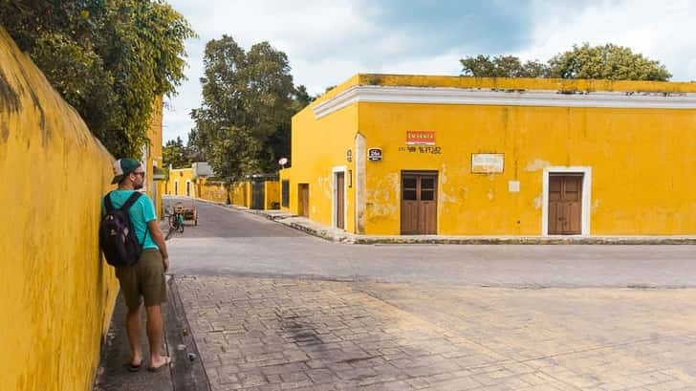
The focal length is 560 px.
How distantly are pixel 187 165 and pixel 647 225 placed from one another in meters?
64.0

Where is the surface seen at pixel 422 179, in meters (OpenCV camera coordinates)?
(2.34, -0.51, 17.64)

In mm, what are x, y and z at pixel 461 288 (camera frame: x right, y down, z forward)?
(1785, 1461, 8781)

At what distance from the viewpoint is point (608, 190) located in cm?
1798

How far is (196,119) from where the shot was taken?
41531mm

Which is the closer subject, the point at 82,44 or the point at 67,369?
the point at 67,369

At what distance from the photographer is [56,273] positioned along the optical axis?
262cm

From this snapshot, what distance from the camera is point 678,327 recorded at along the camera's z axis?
251 inches

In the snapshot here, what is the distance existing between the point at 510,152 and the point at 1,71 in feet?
56.2

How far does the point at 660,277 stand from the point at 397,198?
27.6 ft

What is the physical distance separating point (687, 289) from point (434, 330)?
18.3ft

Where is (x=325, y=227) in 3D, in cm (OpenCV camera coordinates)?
(-82, 115, 2036)

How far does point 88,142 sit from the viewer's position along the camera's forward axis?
13.6 feet

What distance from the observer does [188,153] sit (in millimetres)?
74750

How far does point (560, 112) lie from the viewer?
17.8 m

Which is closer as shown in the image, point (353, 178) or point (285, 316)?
point (285, 316)

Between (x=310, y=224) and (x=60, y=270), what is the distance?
62.1ft

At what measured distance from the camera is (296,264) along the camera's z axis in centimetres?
1127

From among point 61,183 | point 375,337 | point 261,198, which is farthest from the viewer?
point 261,198

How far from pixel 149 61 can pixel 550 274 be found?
313 inches

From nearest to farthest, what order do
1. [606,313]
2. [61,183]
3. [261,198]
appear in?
[61,183]
[606,313]
[261,198]

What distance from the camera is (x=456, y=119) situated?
1755cm

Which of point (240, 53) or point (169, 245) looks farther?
point (240, 53)
